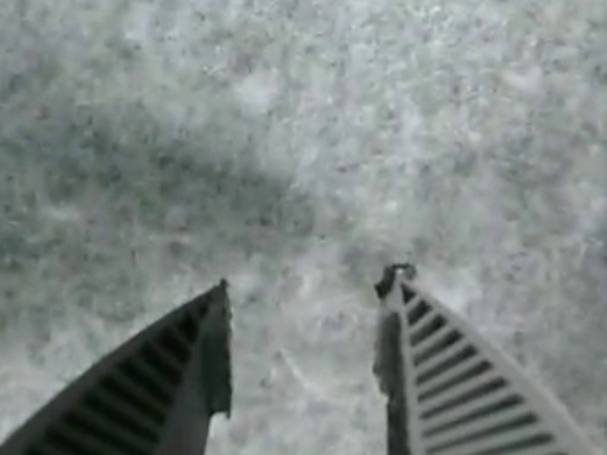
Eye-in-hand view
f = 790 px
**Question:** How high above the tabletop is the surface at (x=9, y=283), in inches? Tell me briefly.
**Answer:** It's 0.0 in up.

